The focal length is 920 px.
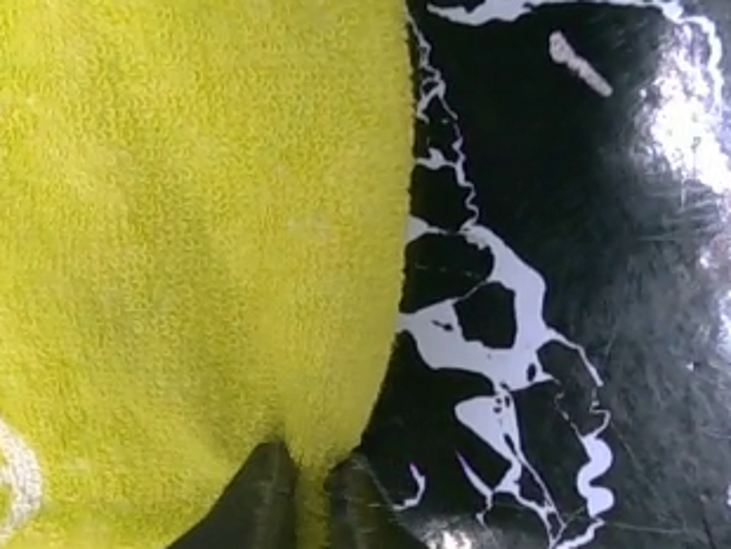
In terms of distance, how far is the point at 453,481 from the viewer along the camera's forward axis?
5.80 inches

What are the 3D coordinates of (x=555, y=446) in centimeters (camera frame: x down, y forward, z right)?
(2.7, 14.3, 3.0)

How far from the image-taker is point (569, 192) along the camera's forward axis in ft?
0.44

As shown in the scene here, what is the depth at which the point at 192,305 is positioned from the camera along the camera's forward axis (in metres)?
0.14

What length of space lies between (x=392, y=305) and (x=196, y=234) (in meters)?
0.03

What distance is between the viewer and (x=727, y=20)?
12.6 centimetres

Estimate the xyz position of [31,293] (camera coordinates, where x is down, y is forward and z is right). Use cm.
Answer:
(0.3, 13.7, -5.1)

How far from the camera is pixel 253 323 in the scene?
0.443 feet

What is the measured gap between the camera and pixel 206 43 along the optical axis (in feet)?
0.42

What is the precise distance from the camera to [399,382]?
14.5 centimetres

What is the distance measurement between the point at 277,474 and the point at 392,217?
0.132 feet

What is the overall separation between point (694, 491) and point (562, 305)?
0.04 meters

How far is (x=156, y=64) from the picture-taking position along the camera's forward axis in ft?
0.42

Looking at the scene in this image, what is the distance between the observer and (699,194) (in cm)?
13.2

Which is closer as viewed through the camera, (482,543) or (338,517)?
(338,517)

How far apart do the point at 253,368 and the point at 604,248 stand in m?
0.05

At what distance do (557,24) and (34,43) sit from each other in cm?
7.2

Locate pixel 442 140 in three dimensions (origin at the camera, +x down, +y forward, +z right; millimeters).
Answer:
(-19, 136, 11)

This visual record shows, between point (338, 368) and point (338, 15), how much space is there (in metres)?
0.05
